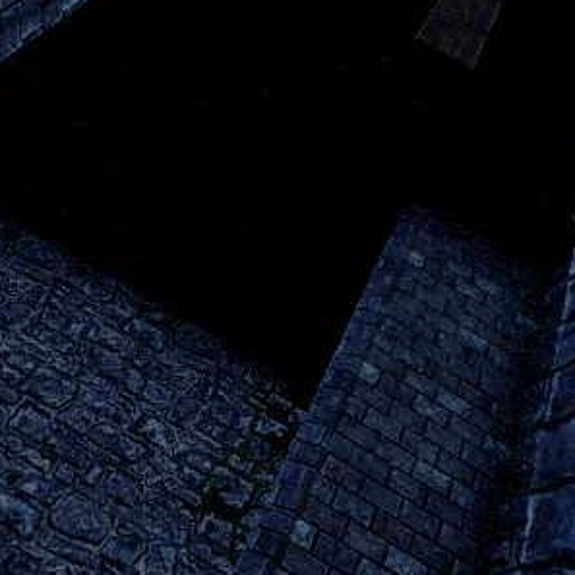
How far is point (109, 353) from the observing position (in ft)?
38.6

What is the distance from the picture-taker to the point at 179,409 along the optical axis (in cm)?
1167

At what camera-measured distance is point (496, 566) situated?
533 centimetres

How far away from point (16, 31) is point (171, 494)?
8.85 meters

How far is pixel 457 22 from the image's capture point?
3406 mm

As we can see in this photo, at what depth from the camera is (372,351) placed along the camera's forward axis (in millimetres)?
6093

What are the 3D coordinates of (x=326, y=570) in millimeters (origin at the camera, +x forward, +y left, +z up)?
(5126, -319, -2102)

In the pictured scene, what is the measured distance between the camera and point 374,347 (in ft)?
20.1

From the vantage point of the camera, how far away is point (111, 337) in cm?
1189

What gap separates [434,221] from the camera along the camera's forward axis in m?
7.09

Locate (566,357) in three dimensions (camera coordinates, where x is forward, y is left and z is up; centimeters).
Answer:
(186, -84, -19)

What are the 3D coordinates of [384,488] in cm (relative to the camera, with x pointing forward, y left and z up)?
(553, -84, -165)

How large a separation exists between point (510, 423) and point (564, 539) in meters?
4.99

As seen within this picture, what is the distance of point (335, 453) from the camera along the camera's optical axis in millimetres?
5549
